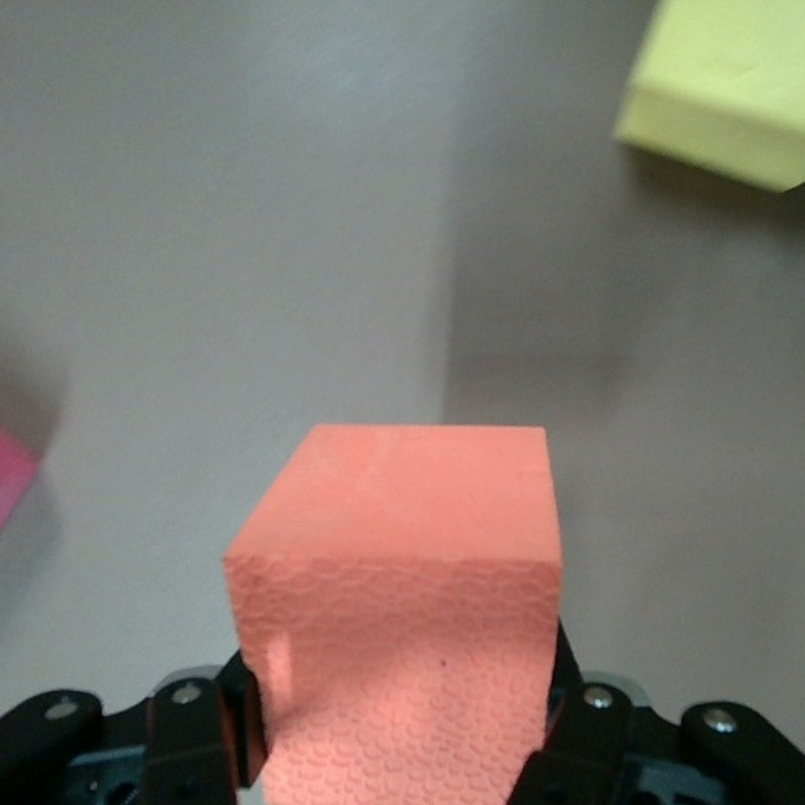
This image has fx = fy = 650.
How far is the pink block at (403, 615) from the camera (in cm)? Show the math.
Physical size ≈ 5.6 cm
Edges: (235, 615), (555, 615)
Size in the image = 555 - 235 = 320 px
Distance = focal length · physical size / size in the image = 650 · 5.6 / 320 = 11.4 cm
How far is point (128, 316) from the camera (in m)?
0.25
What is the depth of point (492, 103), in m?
0.23
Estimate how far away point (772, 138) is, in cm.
18.1
